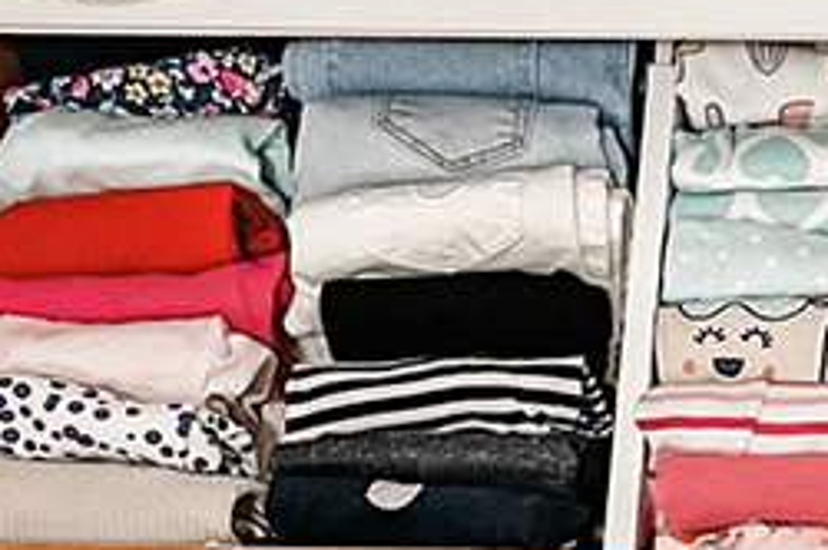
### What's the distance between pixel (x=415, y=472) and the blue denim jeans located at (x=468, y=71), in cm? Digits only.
16.7

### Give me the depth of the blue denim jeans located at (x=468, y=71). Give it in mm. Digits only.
1761

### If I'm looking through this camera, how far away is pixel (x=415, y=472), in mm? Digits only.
1729

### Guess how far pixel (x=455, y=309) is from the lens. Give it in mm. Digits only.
1748

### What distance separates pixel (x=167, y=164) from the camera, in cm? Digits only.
177.5

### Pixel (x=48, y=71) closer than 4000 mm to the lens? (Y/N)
Y

